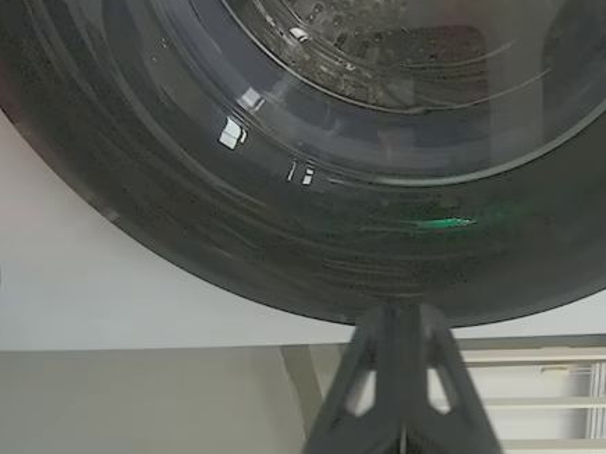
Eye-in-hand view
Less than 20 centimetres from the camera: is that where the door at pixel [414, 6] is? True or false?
False

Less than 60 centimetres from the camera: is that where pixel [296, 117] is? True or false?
True

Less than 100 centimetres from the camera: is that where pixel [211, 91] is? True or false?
True

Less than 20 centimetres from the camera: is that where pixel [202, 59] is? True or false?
False

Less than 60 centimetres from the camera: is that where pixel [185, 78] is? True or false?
True

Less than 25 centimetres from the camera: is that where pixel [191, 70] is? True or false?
False

